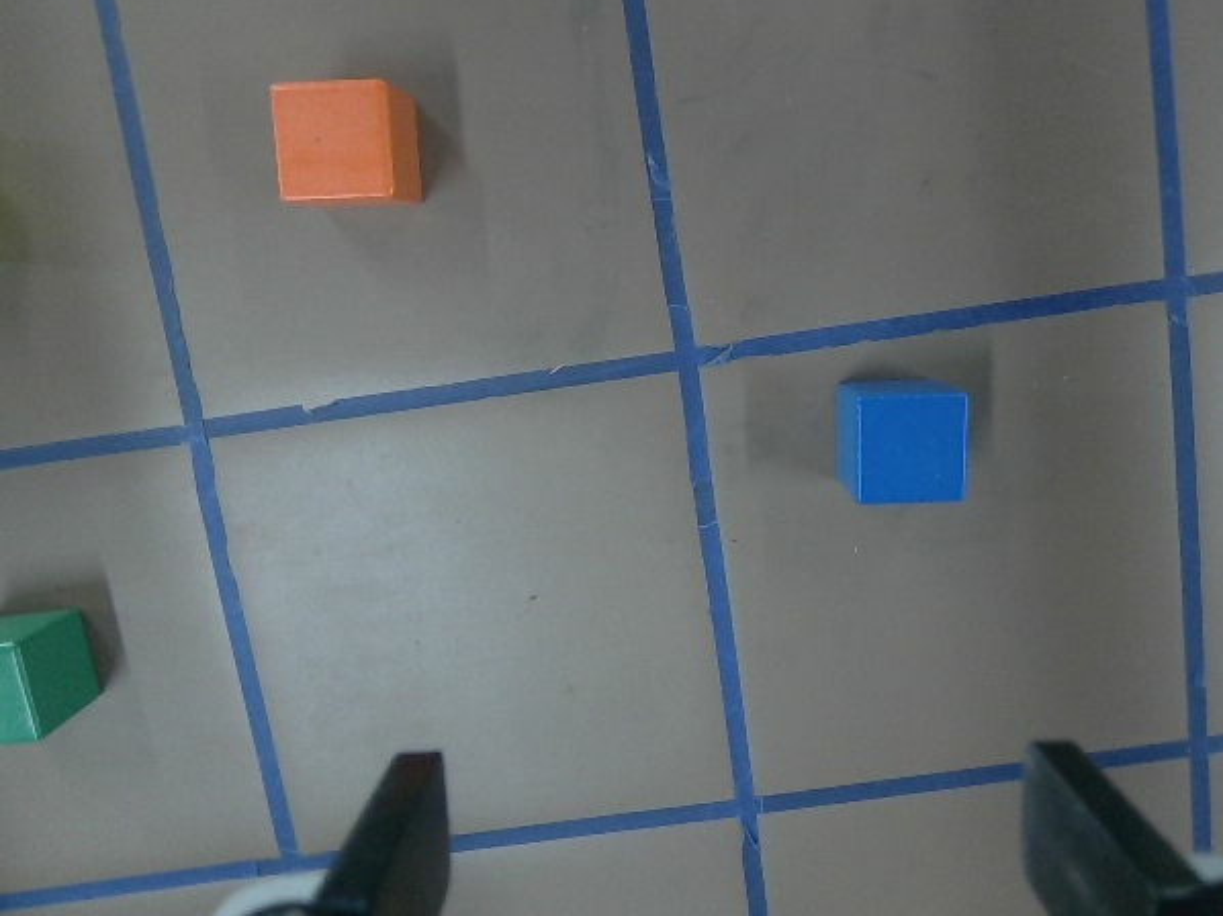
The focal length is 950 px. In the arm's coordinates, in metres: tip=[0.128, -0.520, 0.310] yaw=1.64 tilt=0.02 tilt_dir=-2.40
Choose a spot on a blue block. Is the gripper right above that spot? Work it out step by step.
Blue block: at (902, 430)
Where the gripper would land: (692, 480)
Error right in the image ≈ 0.092 m
Error up in the image ≈ 0.029 m
Image right, in the arm's axes = (cos(yaw), sin(yaw)) = (cos(1.64), sin(1.64)) = (-0.069, 0.998)
Image up, in the arm's axes = (-sin(yaw), cos(yaw)) = (-0.998, -0.069)
Move = error right × image right + error up × image up = 0.092 × (-0.069, 0.998) + 0.029 × (-0.998, -0.069) = (-0.035, 0.090) m
Goal = tip + move = (0.128, -0.520) + (-0.035, 0.090) = (0.093, -0.430) m
Distance to move = √((-0.035)² + 0.090²) = 0.097 m
Lined up (within 0.02 m)? 0.097 ≥ 0.02, so no
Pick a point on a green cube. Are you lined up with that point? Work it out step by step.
Green cube: at (48, 671)
Where the gripper would land: (692, 480)
Error right in the image ≈ -0.313 m
Error up in the image ≈ -0.085 m
Image right, in the arm's axes = (cos(yaw), sin(yaw)) = (cos(1.64), sin(1.64)) = (-0.069, 0.998)
Image up, in the arm's axes = (-sin(yaw), cos(yaw)) = (-0.998, -0.069)
Move = error right × image right + error up × image up = -0.313 × (-0.069, 0.998) + (-0.085) × (-0.998, -0.069) = (0.106, -0.307) m
Goal = tip + move = (0.128, -0.520) + (0.106, -0.307) = (0.234, -0.827) m
Distance to move = √(0.106² + (-0.307)²) = 0.325 m
Lined up (within 0.02 m)? 0.325 ≥ 0.02, so no
